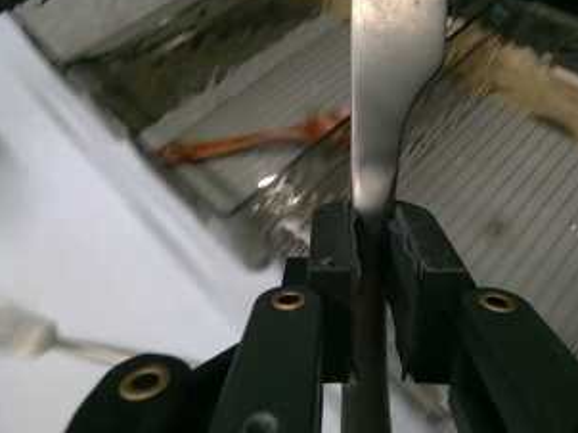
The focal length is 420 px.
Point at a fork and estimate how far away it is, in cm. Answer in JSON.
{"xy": [16, 332], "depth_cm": 27.7}
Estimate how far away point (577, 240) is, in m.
0.272
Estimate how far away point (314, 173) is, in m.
0.243
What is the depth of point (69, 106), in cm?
39.6
